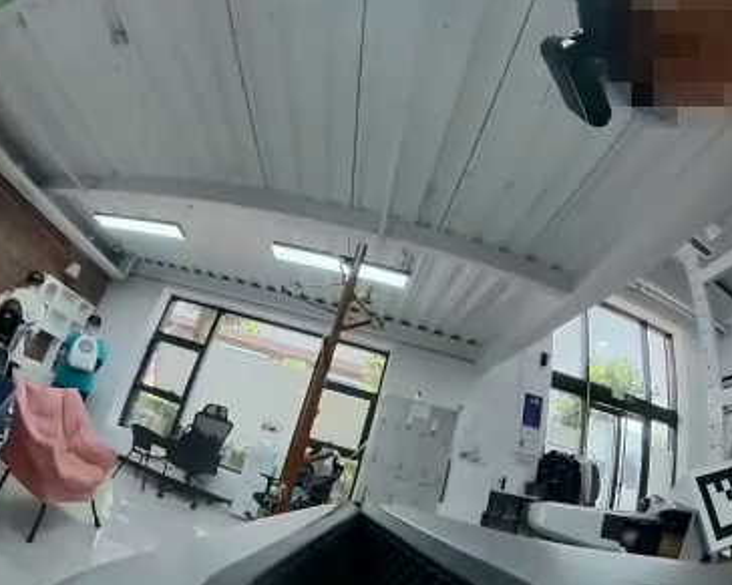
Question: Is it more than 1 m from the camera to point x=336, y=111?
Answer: yes

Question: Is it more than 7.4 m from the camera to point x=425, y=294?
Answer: no

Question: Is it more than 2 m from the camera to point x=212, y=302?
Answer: yes

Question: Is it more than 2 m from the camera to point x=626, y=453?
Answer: yes

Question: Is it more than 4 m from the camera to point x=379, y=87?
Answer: no

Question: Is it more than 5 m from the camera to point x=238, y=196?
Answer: no

